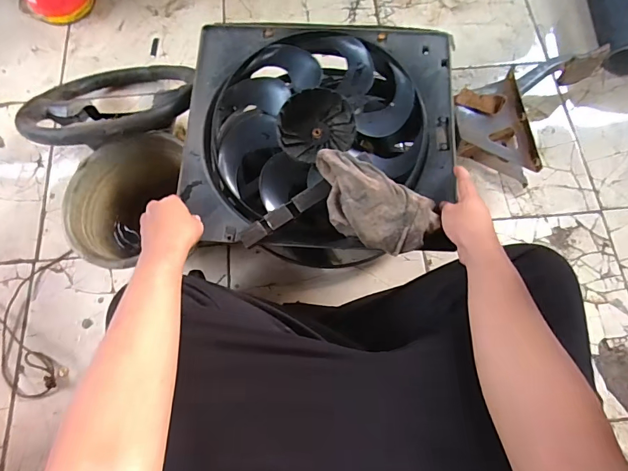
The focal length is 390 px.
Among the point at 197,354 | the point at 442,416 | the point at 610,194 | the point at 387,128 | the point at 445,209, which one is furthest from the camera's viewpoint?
the point at 610,194

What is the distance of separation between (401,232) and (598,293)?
0.492 metres

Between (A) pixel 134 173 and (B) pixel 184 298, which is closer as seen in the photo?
(B) pixel 184 298

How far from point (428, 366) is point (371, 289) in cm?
30.2

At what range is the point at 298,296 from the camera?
0.774 meters

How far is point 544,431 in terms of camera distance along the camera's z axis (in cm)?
38.8

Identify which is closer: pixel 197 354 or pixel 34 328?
pixel 197 354

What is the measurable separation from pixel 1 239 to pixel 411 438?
2.841 ft

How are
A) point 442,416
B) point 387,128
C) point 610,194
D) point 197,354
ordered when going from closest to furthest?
point 442,416 < point 197,354 < point 387,128 < point 610,194

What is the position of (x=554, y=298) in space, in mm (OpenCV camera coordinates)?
(326, 85, 529)

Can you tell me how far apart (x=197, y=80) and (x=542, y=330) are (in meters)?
0.644

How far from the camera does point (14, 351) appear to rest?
29.00 inches

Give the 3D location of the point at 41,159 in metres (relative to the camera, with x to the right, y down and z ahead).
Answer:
(-0.593, -0.165, 0.851)

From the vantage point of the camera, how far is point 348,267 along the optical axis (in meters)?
0.789

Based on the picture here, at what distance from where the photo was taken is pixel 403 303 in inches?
23.94

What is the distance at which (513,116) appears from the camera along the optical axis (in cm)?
80.4

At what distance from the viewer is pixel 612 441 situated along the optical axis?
0.359 meters

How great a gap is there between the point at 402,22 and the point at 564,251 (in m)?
0.654

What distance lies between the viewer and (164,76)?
885 mm

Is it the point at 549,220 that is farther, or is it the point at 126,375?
the point at 549,220

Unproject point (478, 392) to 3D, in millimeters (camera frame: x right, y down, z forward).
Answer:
(192, 183, 457)

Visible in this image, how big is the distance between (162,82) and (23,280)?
522mm

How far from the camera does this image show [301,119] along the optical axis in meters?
0.702
